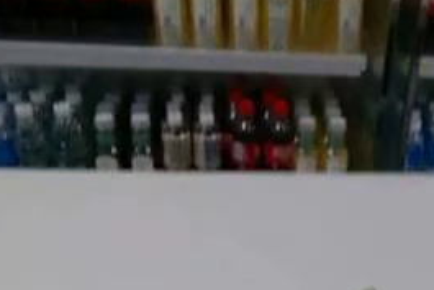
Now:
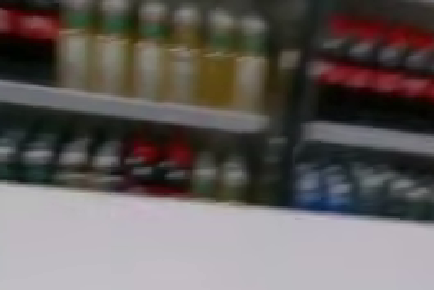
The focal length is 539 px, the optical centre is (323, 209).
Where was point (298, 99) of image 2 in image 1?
[403, 34]
